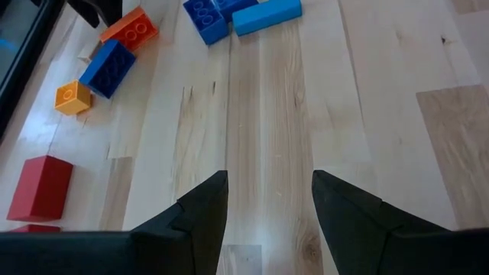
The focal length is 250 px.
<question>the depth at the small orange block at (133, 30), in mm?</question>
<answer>312 mm</answer>
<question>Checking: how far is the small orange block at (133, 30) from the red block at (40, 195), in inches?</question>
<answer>8.5 in</answer>
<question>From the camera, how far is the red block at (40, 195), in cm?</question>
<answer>23.5 cm</answer>
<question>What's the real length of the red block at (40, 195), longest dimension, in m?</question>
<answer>0.063 m</answer>
